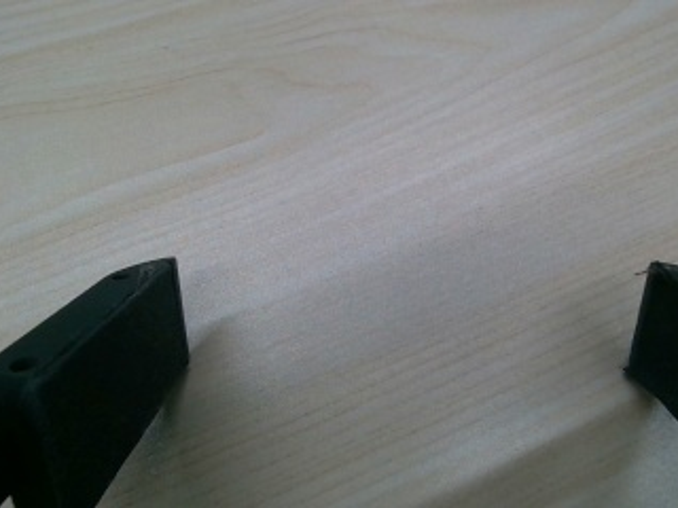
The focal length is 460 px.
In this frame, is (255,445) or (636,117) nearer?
(255,445)

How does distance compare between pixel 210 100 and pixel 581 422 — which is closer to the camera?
pixel 581 422

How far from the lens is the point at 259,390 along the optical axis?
0.098 meters

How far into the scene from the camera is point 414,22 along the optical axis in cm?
14.4

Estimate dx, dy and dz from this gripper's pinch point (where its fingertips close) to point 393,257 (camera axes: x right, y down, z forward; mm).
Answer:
(-4, -7, -4)

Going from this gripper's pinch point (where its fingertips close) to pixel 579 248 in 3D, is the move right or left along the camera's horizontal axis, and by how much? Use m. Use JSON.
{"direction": "right", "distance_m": 0.041}

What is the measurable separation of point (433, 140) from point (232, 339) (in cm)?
7.2

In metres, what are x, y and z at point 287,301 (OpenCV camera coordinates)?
(-0.012, 0.011, 0.106)

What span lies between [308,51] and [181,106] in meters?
0.041

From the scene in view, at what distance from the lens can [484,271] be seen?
10.6 centimetres

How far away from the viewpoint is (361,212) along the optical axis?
0.114 metres

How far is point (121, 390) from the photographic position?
70 mm

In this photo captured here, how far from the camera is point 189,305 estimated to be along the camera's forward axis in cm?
10.7

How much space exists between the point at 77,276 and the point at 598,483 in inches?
4.78

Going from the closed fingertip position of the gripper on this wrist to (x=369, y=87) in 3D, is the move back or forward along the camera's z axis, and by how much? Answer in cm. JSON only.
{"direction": "forward", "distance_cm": 2.0}

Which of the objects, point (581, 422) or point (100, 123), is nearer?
point (581, 422)

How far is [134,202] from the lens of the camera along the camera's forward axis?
0.120 metres

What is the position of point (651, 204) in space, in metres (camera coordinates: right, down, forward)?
(0.079, -0.013, 0.110)

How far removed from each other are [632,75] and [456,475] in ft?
0.401

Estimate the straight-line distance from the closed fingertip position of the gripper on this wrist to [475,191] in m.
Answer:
0.030

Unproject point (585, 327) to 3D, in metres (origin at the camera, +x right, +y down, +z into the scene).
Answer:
(0.055, 0.016, 0.098)

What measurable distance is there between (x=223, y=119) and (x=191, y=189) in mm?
24

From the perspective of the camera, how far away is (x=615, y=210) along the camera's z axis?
0.110m

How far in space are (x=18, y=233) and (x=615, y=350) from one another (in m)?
0.143

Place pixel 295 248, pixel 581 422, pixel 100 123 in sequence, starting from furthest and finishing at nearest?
pixel 100 123 > pixel 295 248 > pixel 581 422

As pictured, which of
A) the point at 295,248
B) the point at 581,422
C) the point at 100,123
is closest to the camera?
the point at 581,422

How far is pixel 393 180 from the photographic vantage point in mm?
118
